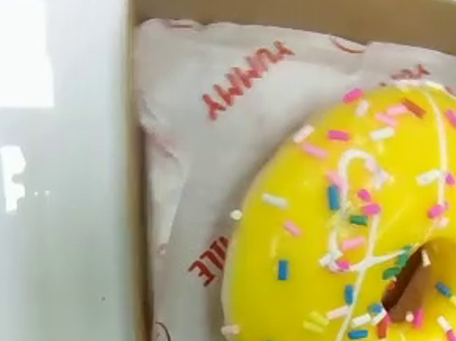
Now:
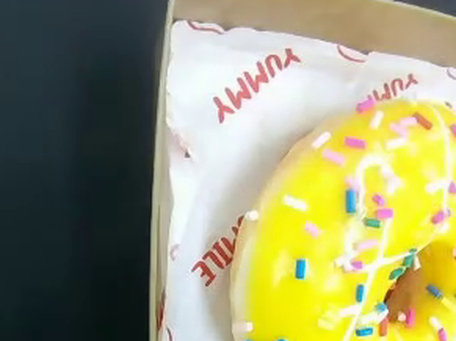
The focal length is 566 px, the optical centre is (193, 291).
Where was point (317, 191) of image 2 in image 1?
moved
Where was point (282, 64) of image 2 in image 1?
moved
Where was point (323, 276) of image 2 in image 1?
moved
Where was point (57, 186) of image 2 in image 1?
out of view
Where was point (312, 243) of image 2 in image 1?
moved
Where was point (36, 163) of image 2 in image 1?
out of view
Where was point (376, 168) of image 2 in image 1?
moved
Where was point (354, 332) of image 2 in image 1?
moved
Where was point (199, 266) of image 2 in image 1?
moved
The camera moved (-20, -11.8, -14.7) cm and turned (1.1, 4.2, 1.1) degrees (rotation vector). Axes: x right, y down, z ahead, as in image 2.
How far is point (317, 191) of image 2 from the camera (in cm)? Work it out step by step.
In image 1: it moved, so can't triangulate
Depth ≈ 11.1 cm
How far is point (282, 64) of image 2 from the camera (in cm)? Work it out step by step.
In image 1: it moved, so can't triangulate
Depth ≈ 12.9 cm
